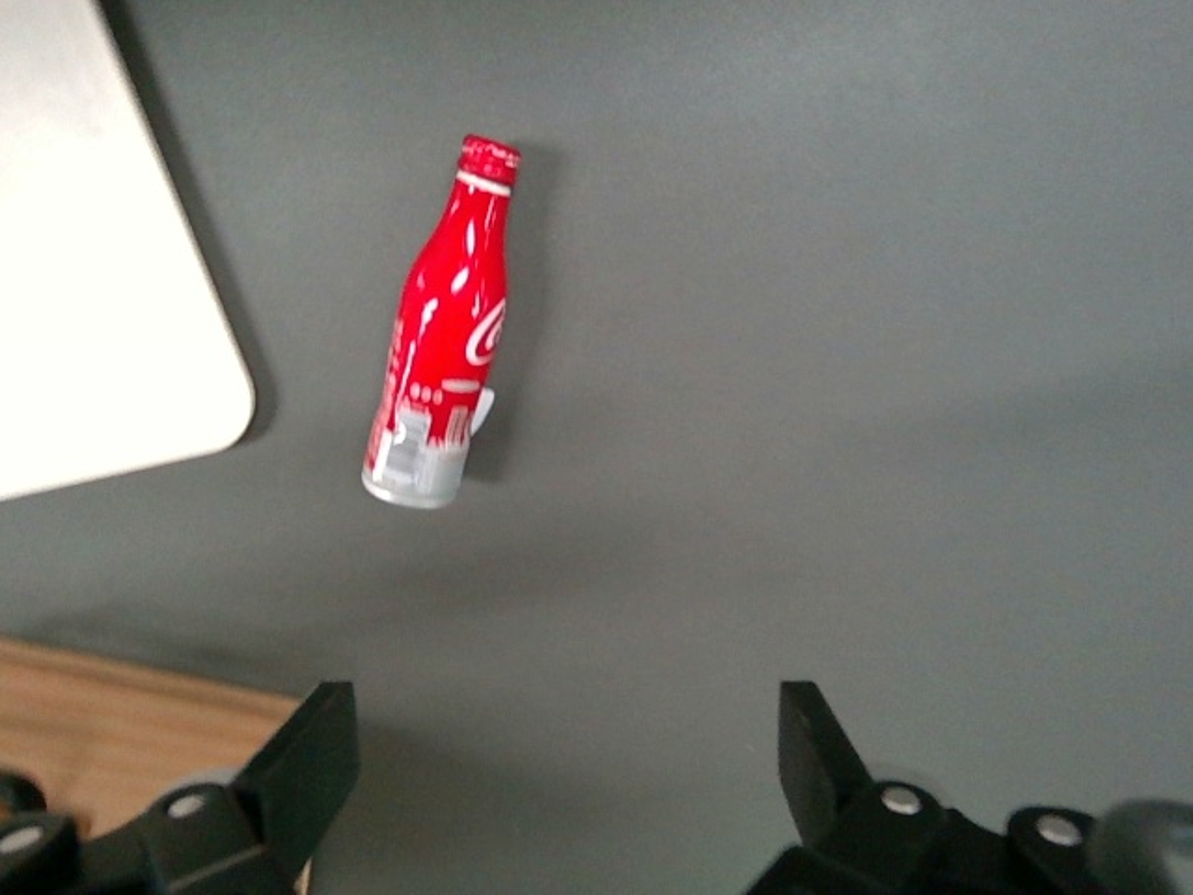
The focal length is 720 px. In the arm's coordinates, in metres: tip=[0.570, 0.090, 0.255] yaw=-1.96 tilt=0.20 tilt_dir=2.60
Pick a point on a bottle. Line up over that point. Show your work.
Bottle: at (453, 297)
Where the gripper would land: (602, 396)
Error right in the picture ~ -0.067 m
Error up in the picture ~ 0.061 m
Picture right, in the arm's axes = (cos(yaw), sin(yaw)) = (cos(-1.96), sin(-1.96)) = (-0.379, -0.925)
Picture up, in the arm's axes = (-sin(yaw), cos(yaw)) = (0.925, -0.379)
Move = error right * picture right + error up * picture up = -0.067 * (-0.379, -0.925) + 0.061 * (0.925, -0.379) = (0.082, 0.039) m
Target = tip + move = (0.570, 0.090) + (0.082, 0.039) = (0.652, 0.129) m
Distance to move = sqrt(0.082**2 + 0.039**2) = 0.091 m
Lined up already (within 0.02 m)? 0.091 >= 0.02, so no
